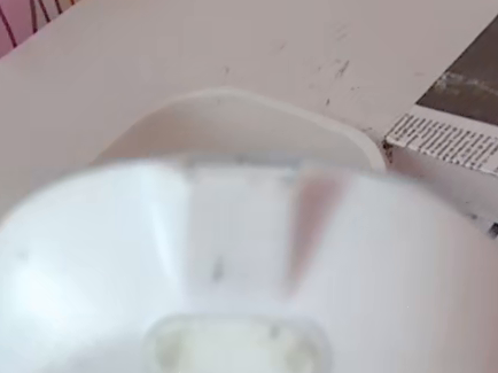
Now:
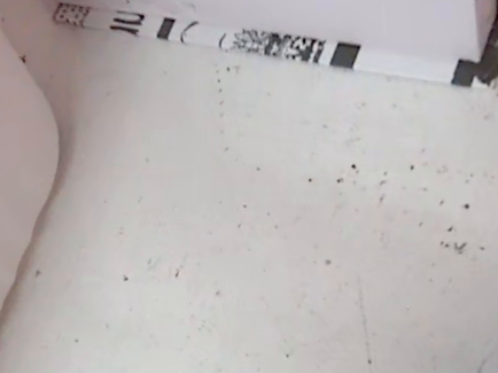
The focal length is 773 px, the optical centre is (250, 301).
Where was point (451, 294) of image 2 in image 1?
out of view
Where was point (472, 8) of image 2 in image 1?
out of view
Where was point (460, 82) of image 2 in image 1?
out of view
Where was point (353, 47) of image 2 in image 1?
out of view
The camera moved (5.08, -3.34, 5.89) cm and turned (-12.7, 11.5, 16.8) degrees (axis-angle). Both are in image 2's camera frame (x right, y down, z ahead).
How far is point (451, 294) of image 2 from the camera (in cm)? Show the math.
Same point in image 1: out of view, so can't triangulate
Estimated depth ~ 23.0 cm
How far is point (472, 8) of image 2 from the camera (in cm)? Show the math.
Same point in image 1: out of view, so can't triangulate
Estimated depth ~ 22.4 cm
